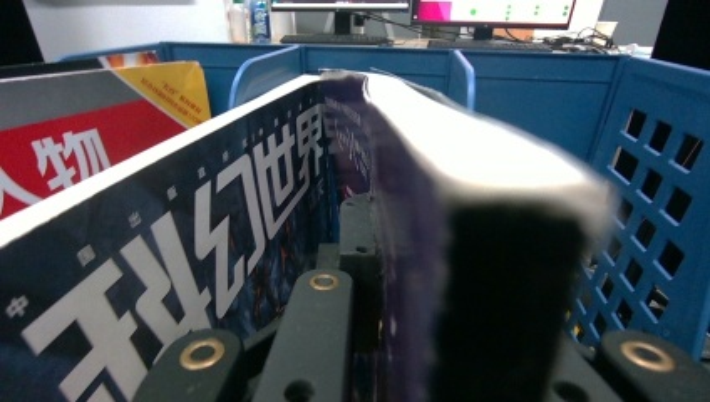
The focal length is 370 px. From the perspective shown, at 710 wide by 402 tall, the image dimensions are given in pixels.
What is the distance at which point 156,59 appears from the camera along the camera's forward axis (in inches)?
7.84

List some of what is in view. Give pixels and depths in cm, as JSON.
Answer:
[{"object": "dark book", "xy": [252, 218], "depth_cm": 13.1}]

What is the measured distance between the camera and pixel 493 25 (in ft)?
4.699

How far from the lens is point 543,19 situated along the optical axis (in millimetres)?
1380

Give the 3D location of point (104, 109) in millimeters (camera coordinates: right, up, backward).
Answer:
(-113, 41, -163)

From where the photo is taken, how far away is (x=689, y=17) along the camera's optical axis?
0.840 metres

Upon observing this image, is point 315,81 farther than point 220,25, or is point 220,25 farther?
point 220,25

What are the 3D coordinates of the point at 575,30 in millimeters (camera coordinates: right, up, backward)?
(877, 674, -1429)

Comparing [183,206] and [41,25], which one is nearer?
[183,206]

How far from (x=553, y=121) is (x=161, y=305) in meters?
0.199

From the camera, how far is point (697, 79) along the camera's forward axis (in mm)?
130

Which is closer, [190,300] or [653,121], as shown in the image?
[190,300]

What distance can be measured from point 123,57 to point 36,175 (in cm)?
7.5

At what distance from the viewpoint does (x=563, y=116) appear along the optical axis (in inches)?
7.56

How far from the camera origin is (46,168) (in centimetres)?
13.9

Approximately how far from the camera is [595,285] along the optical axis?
185mm

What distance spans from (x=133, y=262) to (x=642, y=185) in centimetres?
19.0

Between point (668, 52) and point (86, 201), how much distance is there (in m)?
1.208
